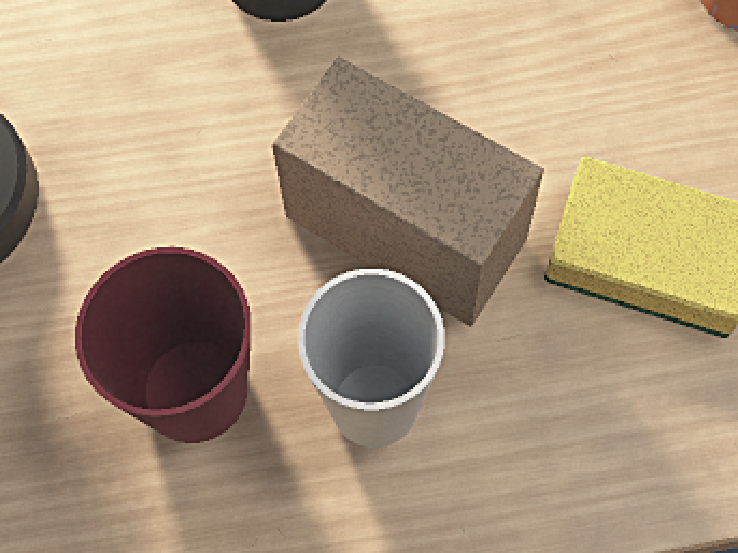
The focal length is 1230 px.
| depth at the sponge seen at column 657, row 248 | 67.4 centimeters |
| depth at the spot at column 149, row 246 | 71.6 centimeters |
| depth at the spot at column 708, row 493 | 66.0 centimeters |
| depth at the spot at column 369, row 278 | 58.8 centimeters |
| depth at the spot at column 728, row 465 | 66.5 centimeters |
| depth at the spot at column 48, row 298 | 70.5 centimeters |
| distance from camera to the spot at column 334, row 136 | 63.3 centimeters |
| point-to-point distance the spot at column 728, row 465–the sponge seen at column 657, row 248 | 11.9 centimeters |
